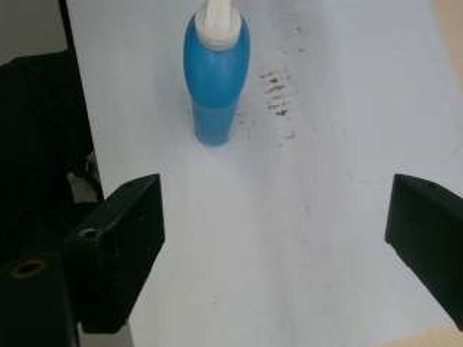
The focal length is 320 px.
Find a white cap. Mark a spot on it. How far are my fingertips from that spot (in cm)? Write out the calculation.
Where the fingertips would meet: at (270, 194), depth ≈ 11.2 cm
White cap: at (217, 18), depth ≈ 21.8 cm
Ahead = object depth - fingertip depth = 21.8 - 11.2 = 10.6 cm
Right of the fingertips ≈ -2.8 cm
Down from the fingertips ≈ -11.5 cm
Total distance = √(ahead² + right² + down²) = √(10.6² + (-2.8)² + (-11.5)²) = 15.9 cm
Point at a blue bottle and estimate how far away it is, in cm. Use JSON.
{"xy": [217, 43], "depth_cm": 22.8}
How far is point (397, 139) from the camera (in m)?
0.430
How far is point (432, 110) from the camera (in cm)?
44.2
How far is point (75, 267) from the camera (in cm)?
6.5
